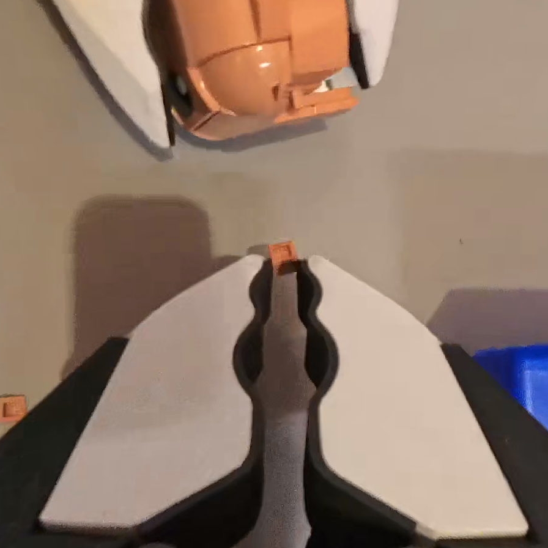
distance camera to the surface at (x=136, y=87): 0.140 meters
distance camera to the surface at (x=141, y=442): 0.074 meters
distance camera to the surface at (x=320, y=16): 0.123 meters
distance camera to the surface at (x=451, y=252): 0.191 meters
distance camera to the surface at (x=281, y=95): 0.130 meters
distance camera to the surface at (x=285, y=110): 0.136 meters
